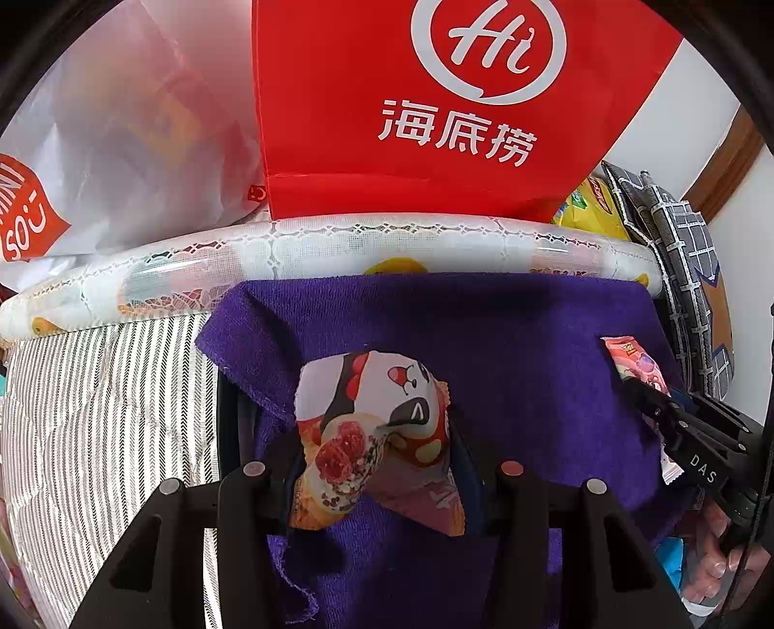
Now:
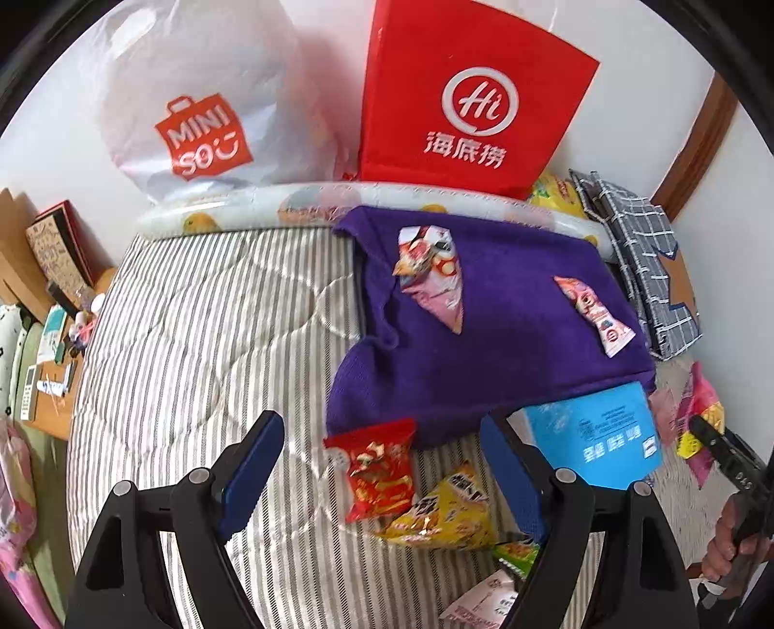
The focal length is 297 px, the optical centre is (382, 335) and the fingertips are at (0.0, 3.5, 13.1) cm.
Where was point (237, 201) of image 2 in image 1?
[68, 297]
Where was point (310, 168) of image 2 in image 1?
[171, 203]
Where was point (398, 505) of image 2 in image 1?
out of view
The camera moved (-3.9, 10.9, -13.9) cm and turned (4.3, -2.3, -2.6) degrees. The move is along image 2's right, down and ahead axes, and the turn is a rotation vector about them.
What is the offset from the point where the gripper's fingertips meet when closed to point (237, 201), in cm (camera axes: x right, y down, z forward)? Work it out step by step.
Match in image 1: (68, 297)
Lens distortion: too large to triangulate
Depth ≈ 24.9 cm
Right of the camera ≈ -14.5 cm
Down from the camera ≈ -13.3 cm
Offset = (right, down, depth) − fingertips = (-14.5, -13.3, 24.9) − (0.0, 3.5, 13.1) = (-14.5, -16.8, 11.8) cm
Would the fingertips close on that exact spot? no
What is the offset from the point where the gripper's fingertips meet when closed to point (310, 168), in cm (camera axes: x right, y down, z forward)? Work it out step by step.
Match in image 1: (171, 203)
Lens distortion: too large to triangulate
Depth ≈ 27.5 cm
Right of the camera ≈ -7.7 cm
Down from the camera ≈ -17.9 cm
Offset = (right, down, depth) − fingertips = (-7.7, -17.9, 27.5) − (0.0, 3.5, 13.1) = (-7.7, -21.4, 14.4) cm
Would the fingertips close on that exact spot? no
